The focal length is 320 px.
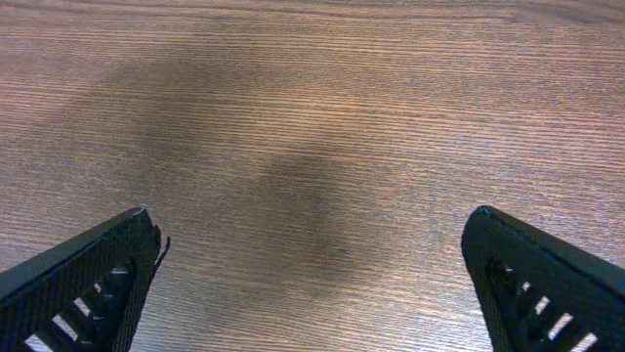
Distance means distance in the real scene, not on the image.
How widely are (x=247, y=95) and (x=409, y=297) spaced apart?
0.163 m

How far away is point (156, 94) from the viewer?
0.754 feet

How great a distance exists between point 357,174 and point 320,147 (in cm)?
3.0

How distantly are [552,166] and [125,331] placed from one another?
0.220m

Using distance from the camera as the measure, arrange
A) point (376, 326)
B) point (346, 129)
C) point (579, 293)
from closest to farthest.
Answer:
point (579, 293) → point (376, 326) → point (346, 129)

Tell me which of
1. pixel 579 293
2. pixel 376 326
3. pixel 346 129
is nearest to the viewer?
pixel 579 293

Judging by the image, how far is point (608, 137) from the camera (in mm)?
186

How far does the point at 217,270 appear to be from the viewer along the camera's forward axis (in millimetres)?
178

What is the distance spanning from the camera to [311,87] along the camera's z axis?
219 millimetres

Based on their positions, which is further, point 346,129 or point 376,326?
point 346,129

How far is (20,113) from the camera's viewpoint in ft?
0.771

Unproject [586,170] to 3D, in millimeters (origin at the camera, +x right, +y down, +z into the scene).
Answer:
(159, -2, 180)

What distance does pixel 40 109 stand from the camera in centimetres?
23.5

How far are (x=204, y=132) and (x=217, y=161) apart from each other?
0.025 metres

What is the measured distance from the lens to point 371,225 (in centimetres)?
18.0

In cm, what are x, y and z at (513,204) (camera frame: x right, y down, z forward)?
(11.4, 1.7, 17.7)

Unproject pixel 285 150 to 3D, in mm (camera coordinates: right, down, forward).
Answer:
(-15, -16, 203)

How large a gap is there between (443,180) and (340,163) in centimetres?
6.1

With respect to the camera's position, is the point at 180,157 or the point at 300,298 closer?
the point at 300,298

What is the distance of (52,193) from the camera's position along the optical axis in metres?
0.207

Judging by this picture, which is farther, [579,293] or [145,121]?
[145,121]

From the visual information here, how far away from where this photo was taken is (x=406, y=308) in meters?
0.162

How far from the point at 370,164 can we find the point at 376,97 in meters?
0.049
